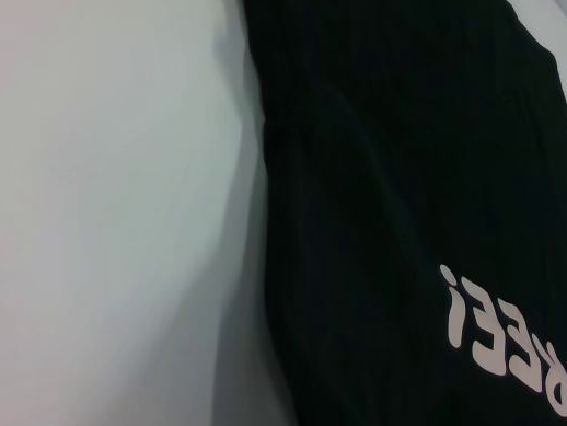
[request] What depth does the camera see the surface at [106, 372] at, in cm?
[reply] 18.4 cm.
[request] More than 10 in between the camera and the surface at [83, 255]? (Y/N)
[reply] N.
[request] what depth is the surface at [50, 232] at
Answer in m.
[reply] 0.190 m.
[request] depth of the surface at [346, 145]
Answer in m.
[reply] 0.303 m.
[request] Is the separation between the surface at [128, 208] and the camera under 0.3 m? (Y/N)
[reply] Y.
